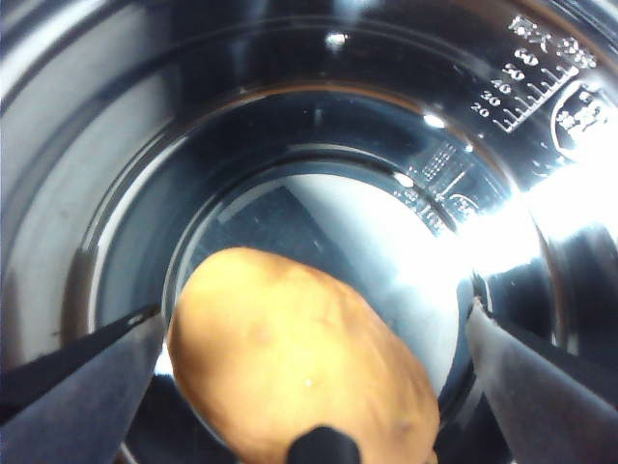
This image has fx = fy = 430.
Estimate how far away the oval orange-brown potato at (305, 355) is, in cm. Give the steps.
True size ≈ 7.0 cm
Edge pixels: (170, 355), (413, 355)
Size in pixels = 413 − 170 = 243 px
Depth = focal length × true size ÷ size in pixels = 430 × 7.0 ÷ 243 = 12.4 cm
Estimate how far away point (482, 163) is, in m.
0.171
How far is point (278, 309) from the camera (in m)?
0.118
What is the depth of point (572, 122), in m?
0.131
